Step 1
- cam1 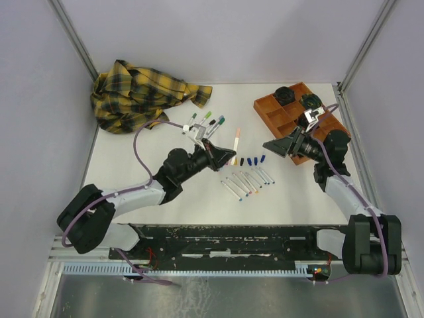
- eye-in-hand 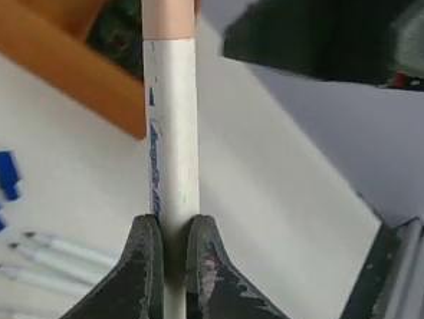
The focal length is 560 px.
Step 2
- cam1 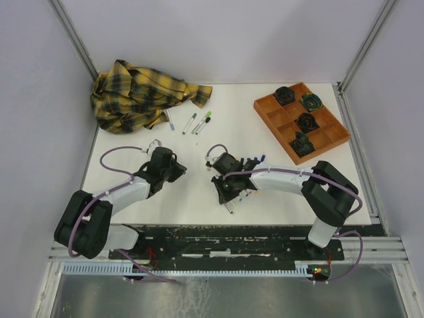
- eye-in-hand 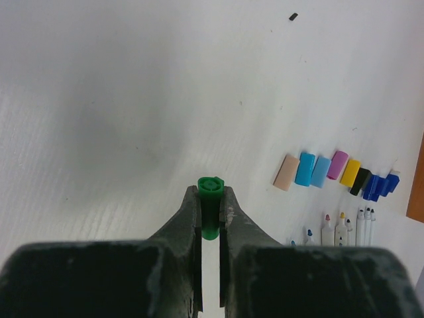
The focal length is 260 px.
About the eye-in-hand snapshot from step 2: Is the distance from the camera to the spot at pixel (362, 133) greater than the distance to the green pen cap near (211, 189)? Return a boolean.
True
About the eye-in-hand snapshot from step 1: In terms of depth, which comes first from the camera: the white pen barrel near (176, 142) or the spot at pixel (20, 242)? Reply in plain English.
The white pen barrel near (176, 142) sits closer.
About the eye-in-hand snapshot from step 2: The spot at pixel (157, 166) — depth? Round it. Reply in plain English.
Roughly 16 cm.
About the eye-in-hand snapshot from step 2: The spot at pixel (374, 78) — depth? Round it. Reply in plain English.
It's about 28 cm away.
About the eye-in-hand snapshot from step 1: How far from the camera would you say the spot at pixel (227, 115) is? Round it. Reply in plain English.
Estimated at 59 cm.
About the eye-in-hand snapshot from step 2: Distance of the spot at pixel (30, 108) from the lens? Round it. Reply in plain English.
The depth is 12 cm.
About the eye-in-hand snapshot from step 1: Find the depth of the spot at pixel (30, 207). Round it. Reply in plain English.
Its depth is about 37 cm.
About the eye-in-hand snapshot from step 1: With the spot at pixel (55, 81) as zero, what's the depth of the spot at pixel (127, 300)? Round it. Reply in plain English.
About -35 cm.
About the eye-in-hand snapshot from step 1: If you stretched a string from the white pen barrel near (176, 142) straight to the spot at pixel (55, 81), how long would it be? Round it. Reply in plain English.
Best guess: 34 cm.
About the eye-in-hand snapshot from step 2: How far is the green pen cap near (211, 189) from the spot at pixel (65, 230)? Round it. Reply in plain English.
They're about 9 cm apart.
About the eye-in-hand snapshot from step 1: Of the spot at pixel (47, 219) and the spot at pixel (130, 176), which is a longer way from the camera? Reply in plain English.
The farther one is the spot at pixel (130, 176).
